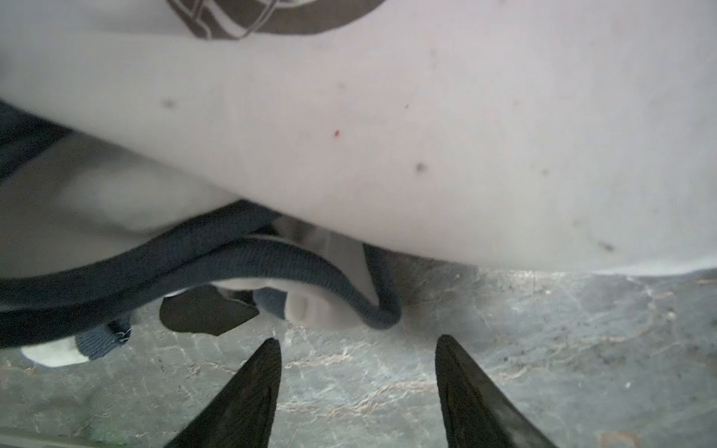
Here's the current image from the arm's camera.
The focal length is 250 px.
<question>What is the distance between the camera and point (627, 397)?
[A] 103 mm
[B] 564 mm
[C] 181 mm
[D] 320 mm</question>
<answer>A</answer>
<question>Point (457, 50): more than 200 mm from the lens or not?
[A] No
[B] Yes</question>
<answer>A</answer>
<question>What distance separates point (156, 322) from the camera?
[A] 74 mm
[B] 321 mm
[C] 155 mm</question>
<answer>C</answer>
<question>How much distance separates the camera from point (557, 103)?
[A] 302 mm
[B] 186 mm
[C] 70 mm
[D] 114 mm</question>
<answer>C</answer>
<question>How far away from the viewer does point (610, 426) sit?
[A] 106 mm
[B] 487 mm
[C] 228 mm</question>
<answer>A</answer>
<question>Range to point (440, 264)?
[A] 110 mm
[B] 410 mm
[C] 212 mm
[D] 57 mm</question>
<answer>A</answer>
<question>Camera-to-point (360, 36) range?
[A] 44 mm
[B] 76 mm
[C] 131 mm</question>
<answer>B</answer>
